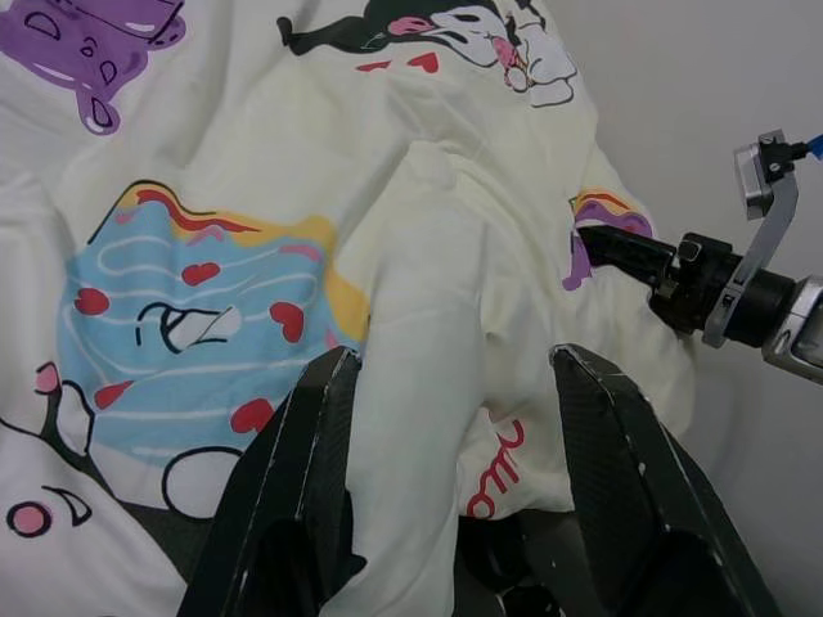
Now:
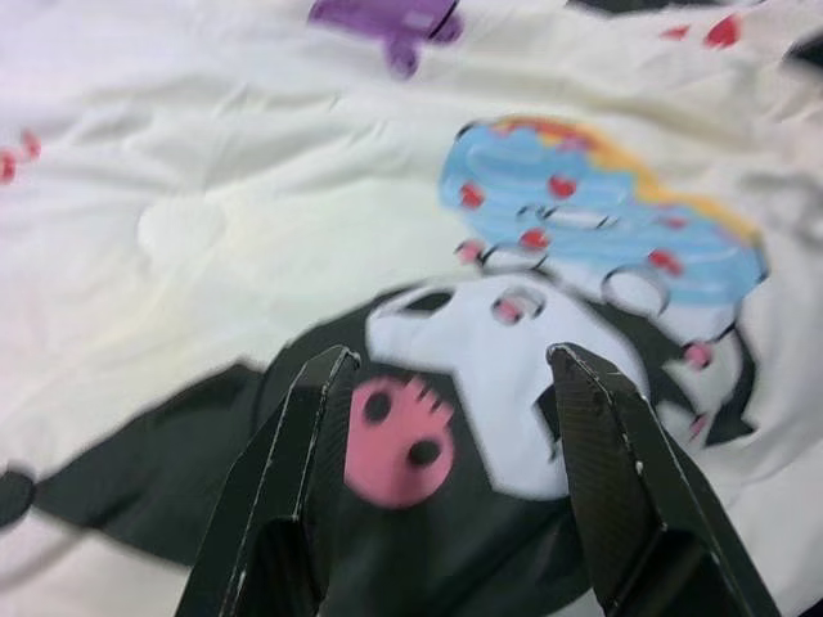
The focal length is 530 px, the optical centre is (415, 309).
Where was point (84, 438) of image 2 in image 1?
out of view
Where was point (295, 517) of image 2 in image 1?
on the gripper
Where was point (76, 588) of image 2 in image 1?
out of view
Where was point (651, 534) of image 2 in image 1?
on the gripper
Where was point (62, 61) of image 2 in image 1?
out of view
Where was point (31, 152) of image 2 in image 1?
out of view
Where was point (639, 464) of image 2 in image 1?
on the gripper
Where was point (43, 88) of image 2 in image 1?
out of view
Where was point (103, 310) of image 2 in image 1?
out of view
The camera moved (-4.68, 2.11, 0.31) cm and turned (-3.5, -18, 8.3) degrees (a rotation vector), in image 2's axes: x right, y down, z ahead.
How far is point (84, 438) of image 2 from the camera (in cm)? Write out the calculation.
Same point in image 1: out of view, so can't triangulate
Estimated depth ≈ 16.3 cm
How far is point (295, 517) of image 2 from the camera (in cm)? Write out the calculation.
Same point in image 1: it moves with the camera, so can't triangulate
Estimated depth ≈ 6.7 cm
